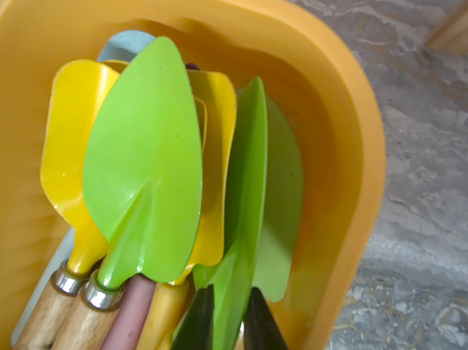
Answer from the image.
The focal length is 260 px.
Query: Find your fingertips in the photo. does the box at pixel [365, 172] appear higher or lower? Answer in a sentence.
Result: In the photo, the box at pixel [365, 172] appears higher than the fingertips.
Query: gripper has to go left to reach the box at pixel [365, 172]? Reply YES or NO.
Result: NO.
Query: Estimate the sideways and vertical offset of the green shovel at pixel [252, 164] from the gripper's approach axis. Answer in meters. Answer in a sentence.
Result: To center the green shovel at pixel [252, 164] on the tool axis, the gripper moves 0.007 meters to the right and 0.043 meters up.
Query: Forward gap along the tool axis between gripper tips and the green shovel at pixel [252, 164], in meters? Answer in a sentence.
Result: Projected onto the approach axis, the distance from the fingertips to the green shovel at pixel [252, 164] comes to 0.019 meters.
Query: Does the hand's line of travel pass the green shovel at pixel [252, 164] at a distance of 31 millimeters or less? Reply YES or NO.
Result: NO.
